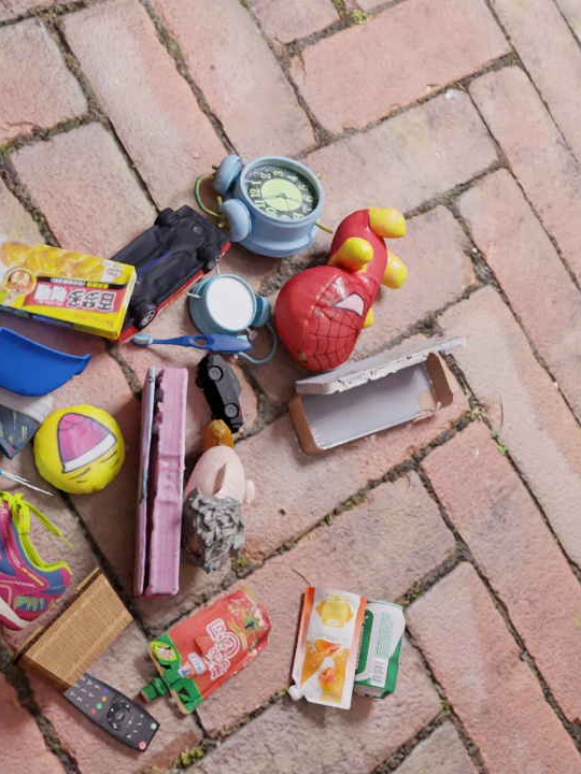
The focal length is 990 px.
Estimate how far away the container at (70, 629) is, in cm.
94.7
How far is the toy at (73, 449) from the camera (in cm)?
100.8
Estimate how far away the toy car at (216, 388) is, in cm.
109.0
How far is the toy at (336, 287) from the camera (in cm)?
114.8
